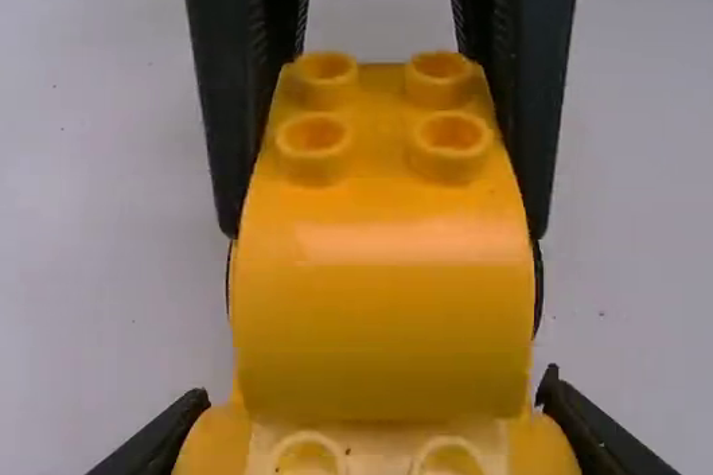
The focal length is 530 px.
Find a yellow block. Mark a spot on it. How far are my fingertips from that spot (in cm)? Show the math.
Where the fingertips would meet: at (376, 413), depth ≈ 9.5 cm
Yellow block: at (381, 288), depth ≈ 6.1 cm
Ahead = object depth - fingertip depth = 6.1 - 9.5 = -3.4 cm
Right of the fingertips ≈ 0.0 cm
Down from the fingertips ≈ -2.7 cm
Total distance = sqrt(ahead^2 + right^2 + down^2) = sqrt((-3.4)^2 + 0.0^2 + (-2.7)^2) = 4.3 cm
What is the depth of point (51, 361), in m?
0.114
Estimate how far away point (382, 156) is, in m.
0.071
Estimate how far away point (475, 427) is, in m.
0.064
